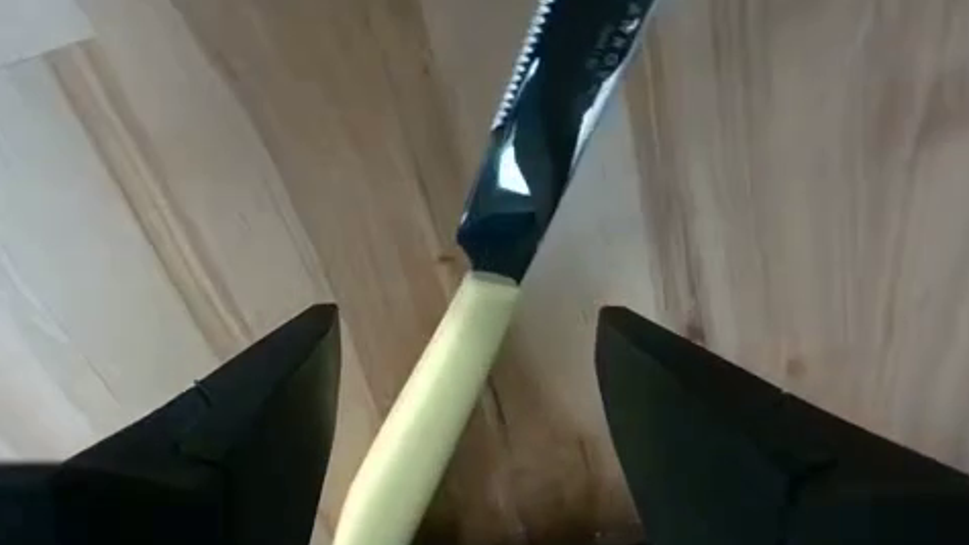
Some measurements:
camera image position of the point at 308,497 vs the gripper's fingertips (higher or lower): Lower
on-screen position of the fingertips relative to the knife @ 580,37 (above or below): Below
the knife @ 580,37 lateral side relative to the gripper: Right
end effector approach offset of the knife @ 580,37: 0.7 cm
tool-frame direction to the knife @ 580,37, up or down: Up
